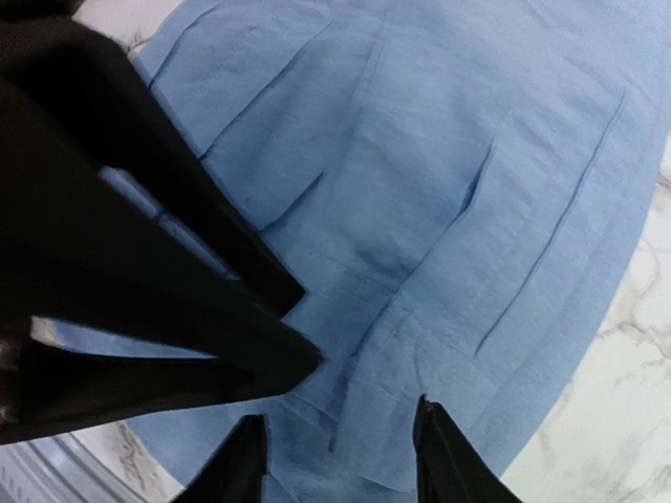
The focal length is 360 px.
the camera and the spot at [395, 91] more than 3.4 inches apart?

yes

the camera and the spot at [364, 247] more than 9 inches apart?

no

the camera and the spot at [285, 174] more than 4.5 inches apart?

yes

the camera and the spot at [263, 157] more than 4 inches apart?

yes

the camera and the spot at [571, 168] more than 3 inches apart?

yes

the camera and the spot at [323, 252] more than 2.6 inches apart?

yes

